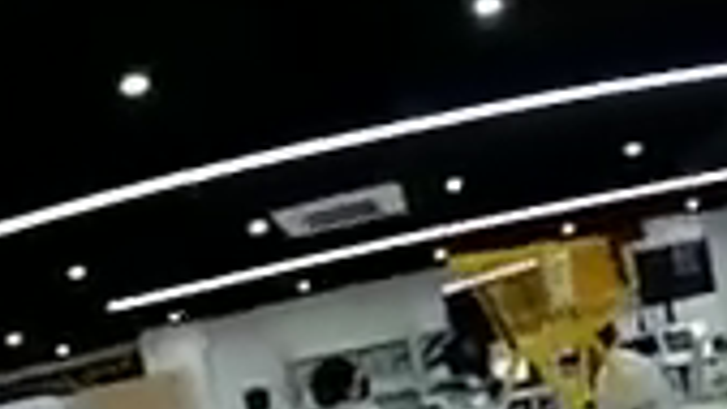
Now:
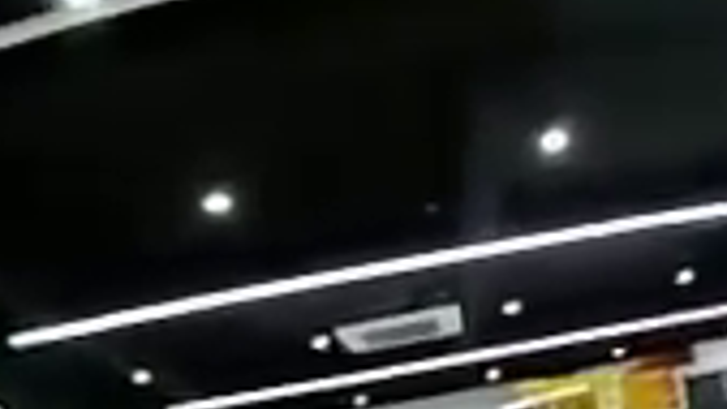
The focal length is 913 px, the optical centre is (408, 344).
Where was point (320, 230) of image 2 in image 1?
[246, 108]
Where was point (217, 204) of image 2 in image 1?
[135, 87]
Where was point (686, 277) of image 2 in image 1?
[633, 151]
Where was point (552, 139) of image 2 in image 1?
[485, 4]
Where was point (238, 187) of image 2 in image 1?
[156, 68]
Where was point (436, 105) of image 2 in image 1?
out of view
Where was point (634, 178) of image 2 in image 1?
[573, 46]
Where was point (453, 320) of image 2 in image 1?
[394, 200]
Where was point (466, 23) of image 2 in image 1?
out of view
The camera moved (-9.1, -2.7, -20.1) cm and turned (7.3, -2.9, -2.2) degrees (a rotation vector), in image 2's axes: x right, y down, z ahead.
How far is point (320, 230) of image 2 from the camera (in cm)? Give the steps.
Match in image 1: (246, 108)
Lens distortion: too large to triangulate
Estimated depth ≈ 532.8 cm
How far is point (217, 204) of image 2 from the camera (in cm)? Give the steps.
Match in image 1: (135, 87)
Lens distortion: too large to triangulate
Estimated depth ≈ 476.7 cm
